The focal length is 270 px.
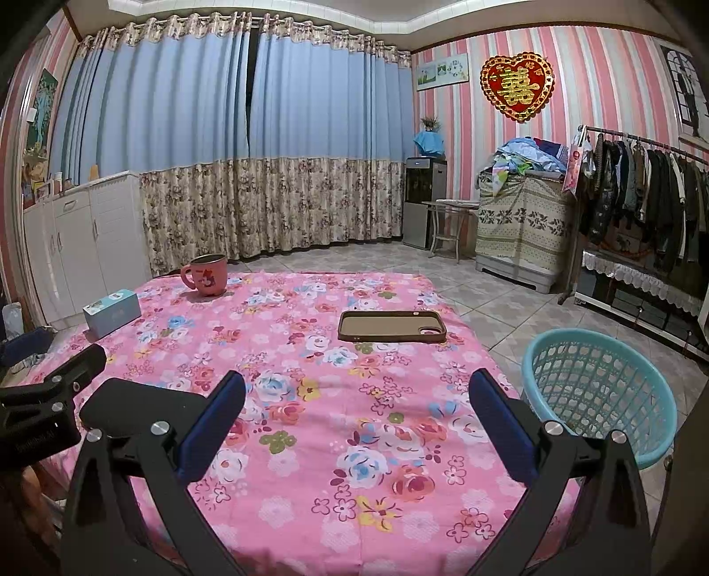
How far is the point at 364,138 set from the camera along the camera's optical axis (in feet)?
8.64

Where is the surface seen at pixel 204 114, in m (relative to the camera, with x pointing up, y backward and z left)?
(1.520, -1.724, 1.303)

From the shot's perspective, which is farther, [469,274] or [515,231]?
[469,274]

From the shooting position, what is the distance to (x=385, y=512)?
5.53 inches

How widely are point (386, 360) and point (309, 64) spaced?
2.96m

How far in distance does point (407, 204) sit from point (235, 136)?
1971mm

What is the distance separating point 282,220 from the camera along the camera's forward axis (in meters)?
2.53

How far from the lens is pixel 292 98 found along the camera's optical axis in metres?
2.10

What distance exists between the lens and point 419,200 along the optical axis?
9.345 feet

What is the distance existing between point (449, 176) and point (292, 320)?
9.558 feet

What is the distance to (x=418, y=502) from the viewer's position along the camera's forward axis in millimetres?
146

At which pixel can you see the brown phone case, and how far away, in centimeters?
(392, 327), 38.5 centimeters

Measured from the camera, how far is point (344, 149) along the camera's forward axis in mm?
2575

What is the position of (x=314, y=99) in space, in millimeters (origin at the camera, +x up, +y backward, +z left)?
(1896, -2213, 415)

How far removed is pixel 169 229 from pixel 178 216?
136mm

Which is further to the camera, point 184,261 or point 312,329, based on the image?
point 184,261

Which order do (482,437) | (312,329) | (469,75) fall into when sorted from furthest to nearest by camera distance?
(469,75) > (312,329) > (482,437)

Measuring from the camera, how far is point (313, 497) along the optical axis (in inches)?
5.96

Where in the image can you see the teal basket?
[597,390]
